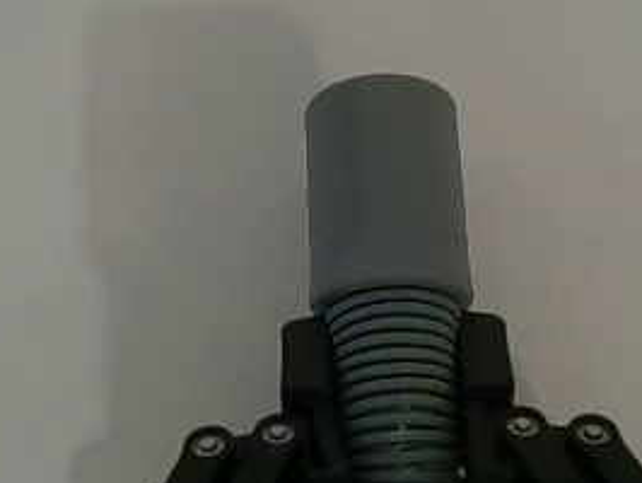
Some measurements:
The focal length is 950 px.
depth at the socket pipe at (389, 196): 0.17 m
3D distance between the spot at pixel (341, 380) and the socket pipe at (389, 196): 0.03 m
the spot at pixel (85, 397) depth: 0.19 m
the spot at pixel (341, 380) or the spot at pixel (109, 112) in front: The spot at pixel (341, 380)
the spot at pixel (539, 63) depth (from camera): 0.21 m
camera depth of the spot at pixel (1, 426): 0.19 m
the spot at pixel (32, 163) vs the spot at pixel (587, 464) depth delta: 0.05 m
